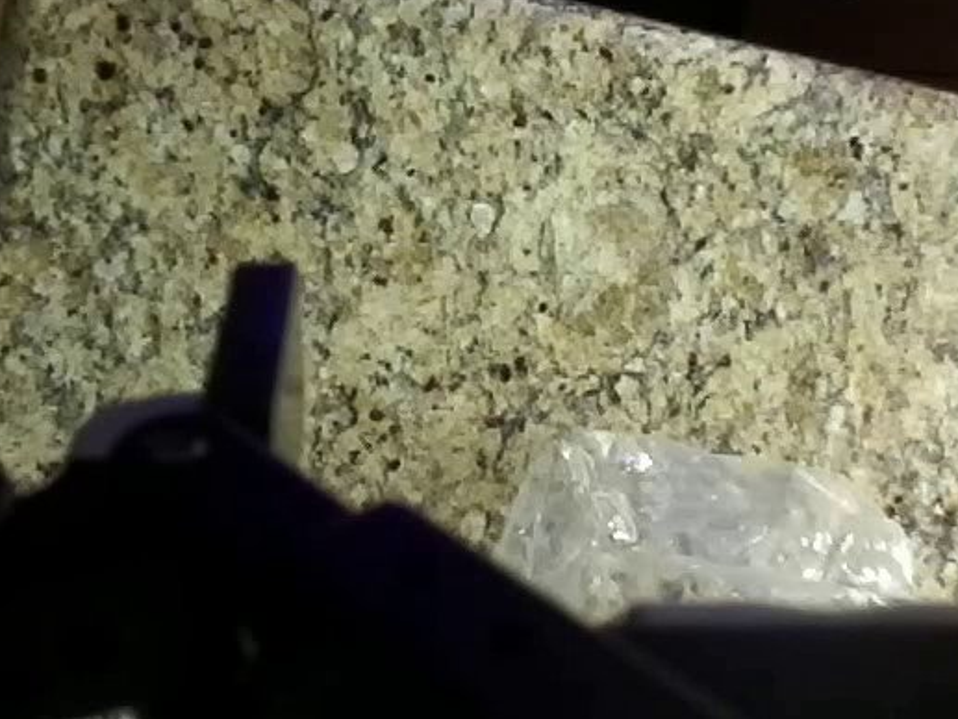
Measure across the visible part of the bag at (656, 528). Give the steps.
Physical size ~ 14.9 cm
Edges: (503, 518), (915, 547)
Size in pixels = sqrt((915 - 503)**2 + (547 - 518)**2) = 413 px
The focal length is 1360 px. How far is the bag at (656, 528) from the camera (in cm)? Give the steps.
Depth = focal length * physical size / size in pixels = 1360 * 14.9 / 413 = 49.1 cm
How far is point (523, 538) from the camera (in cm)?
48.0
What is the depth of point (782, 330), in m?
0.528
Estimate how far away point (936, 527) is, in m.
0.550
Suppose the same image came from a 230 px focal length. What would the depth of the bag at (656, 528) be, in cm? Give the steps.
Depth = focal length * physical size / size in pixels = 230 * 14.9 / 413 = 8.3 cm
